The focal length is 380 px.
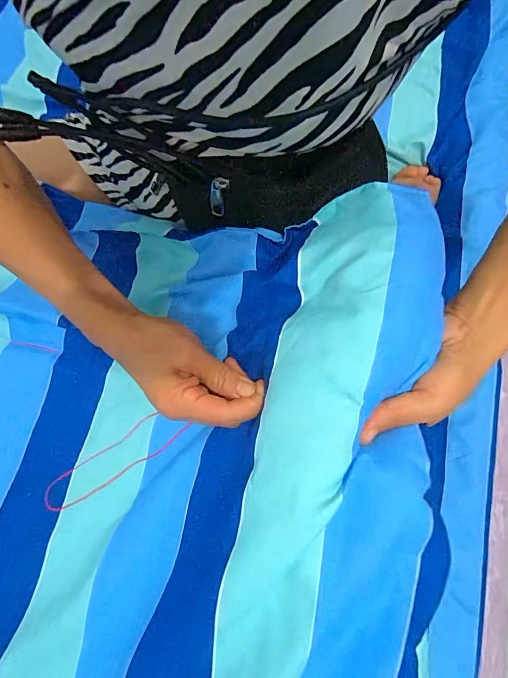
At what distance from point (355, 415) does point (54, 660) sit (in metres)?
0.33

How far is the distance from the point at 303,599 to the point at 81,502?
0.22 m

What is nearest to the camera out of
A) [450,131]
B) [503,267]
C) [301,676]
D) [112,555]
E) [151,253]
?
[301,676]

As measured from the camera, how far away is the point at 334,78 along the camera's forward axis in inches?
8.35

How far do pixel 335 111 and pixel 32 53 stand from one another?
612mm

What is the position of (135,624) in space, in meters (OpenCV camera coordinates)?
(-0.092, 0.221, 0.298)

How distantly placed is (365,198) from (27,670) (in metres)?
0.47

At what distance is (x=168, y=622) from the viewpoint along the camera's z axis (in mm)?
291

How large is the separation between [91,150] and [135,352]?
0.33 m

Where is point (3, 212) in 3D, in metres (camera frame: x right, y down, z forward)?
(-0.178, -0.090, 0.275)

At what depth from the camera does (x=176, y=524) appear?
304 mm

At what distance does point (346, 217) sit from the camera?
0.939ft

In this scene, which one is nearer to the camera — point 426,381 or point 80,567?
point 426,381

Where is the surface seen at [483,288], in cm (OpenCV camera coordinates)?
(16.9, -3.7, 27.5)

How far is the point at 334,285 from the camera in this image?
0.842ft

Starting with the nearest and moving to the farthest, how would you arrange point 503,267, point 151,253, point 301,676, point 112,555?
point 301,676 < point 503,267 < point 112,555 < point 151,253

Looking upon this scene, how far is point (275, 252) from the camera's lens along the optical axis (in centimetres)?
33.0

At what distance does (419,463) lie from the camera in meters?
0.24

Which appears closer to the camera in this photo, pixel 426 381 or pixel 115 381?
pixel 426 381

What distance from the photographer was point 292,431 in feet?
0.78

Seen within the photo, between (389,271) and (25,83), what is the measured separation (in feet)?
2.23

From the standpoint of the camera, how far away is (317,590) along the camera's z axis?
232mm

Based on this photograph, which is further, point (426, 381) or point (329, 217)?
point (329, 217)
